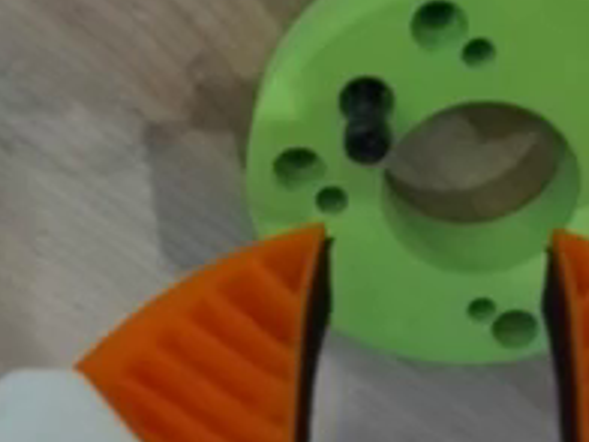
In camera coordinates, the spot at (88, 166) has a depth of 230 millimetres.
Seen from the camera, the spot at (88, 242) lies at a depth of 240 millimetres.
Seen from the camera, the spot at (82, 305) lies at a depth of 248 millimetres.
